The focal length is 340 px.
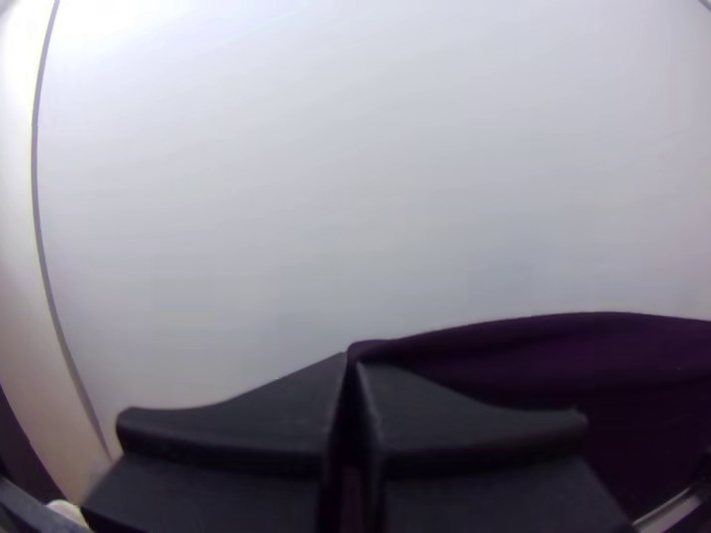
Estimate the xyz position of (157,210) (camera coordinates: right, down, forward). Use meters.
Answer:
(-0.321, -0.092, 0.482)

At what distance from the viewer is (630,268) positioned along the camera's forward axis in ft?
1.520

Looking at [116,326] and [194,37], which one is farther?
[116,326]

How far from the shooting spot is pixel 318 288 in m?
0.497

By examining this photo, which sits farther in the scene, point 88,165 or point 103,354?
point 103,354

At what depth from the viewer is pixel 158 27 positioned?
1.317 ft

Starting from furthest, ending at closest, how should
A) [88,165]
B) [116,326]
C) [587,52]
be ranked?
[116,326] → [88,165] → [587,52]

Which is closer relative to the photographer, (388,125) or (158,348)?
(388,125)

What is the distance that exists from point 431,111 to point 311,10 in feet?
0.784

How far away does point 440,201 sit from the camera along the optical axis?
459 millimetres

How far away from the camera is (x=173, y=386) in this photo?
21.85 inches

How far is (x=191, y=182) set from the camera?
0.469 metres

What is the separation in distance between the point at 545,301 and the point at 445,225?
21.0cm

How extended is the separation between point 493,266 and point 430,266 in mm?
97

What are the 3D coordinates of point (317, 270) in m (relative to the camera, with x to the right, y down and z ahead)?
(-0.055, 0.006, 0.490)

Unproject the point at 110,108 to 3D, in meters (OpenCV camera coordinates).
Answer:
(-0.434, -0.285, 0.441)

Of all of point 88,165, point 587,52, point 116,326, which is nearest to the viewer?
point 587,52

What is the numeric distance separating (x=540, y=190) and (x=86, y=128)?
789mm

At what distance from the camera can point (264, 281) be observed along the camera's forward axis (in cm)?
49.9

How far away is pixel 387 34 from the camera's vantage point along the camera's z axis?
1.331 ft

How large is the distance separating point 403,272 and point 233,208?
26.6cm

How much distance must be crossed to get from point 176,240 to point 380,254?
1.061ft

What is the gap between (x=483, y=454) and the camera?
0.039 m
